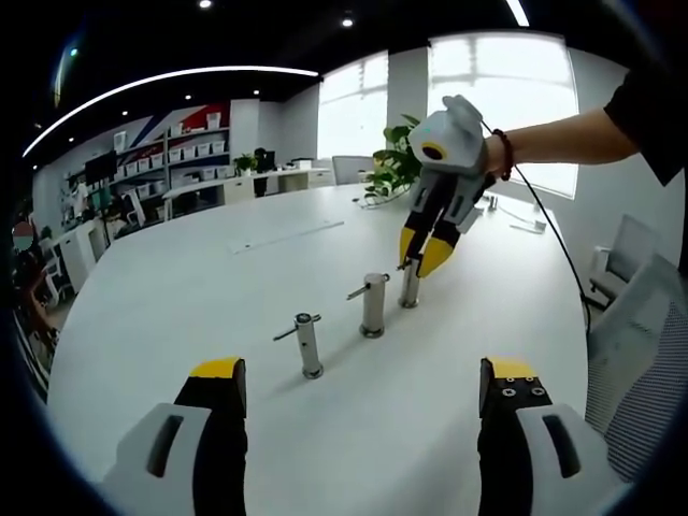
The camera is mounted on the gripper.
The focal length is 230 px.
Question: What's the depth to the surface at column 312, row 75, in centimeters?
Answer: 344.4 cm.

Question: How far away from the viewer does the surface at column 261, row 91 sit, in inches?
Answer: 165.7 in.

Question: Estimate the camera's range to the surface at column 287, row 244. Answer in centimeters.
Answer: 44.6 cm.

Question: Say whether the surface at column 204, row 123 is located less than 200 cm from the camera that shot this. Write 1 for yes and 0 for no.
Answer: 0

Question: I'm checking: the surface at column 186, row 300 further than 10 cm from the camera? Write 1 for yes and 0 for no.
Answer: 1

